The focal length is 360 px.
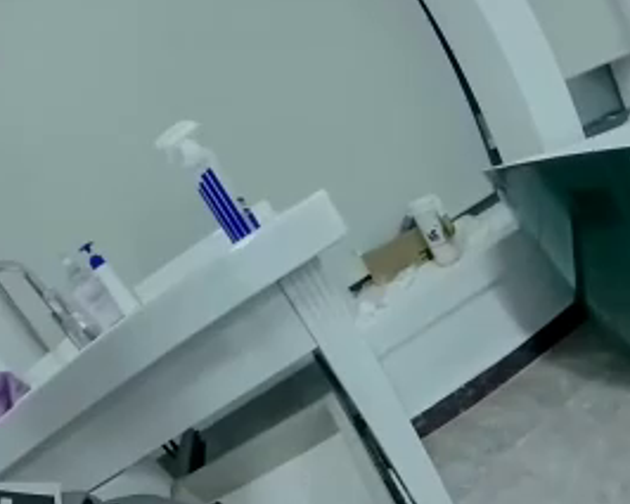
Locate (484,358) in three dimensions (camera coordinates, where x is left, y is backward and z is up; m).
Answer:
(-0.515, -0.991, -0.303)

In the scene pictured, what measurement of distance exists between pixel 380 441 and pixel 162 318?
307mm

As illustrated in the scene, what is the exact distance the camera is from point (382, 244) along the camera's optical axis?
109.2 cm

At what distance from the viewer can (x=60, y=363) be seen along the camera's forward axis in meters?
0.694

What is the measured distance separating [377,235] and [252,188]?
1.314 feet

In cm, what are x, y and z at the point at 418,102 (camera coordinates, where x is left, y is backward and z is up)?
(-31.7, -111.0, 47.3)

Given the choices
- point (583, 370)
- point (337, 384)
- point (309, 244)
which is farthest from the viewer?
point (583, 370)

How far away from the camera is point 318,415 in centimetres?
41.1

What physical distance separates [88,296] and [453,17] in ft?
4.143

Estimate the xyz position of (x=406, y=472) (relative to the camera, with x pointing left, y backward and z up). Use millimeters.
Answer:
(-130, -422, -297)

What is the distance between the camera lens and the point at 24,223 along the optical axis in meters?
0.857

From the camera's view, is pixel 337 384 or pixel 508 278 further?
pixel 508 278

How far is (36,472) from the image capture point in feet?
0.995

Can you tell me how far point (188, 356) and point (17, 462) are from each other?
255 millimetres

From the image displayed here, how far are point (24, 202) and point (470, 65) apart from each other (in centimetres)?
137.8

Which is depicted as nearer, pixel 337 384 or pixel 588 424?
pixel 337 384

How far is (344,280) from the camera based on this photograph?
1.100 meters

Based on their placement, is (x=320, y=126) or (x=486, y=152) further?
(x=486, y=152)

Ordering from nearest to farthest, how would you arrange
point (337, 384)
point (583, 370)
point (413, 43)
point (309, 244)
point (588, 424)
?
point (309, 244) < point (337, 384) < point (588, 424) < point (583, 370) < point (413, 43)

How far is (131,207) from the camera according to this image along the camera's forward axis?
3.057 ft

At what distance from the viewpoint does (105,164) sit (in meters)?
0.907

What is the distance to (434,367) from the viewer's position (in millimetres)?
954

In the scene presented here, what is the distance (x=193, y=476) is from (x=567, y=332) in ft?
3.988
